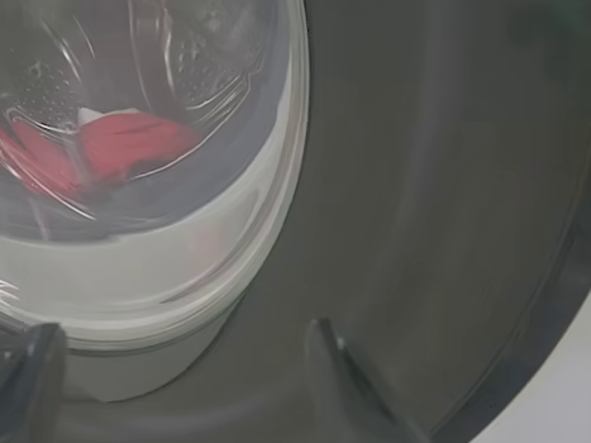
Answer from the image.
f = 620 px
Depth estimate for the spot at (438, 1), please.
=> 0.165m
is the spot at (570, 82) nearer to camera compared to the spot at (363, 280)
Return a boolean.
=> true
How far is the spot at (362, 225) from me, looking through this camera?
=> 0.200m
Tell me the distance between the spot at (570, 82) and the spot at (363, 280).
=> 0.081m
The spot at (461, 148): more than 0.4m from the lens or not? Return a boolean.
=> false
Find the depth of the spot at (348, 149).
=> 0.193m
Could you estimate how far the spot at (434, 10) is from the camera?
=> 0.166m
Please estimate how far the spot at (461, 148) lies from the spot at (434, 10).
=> 0.037m
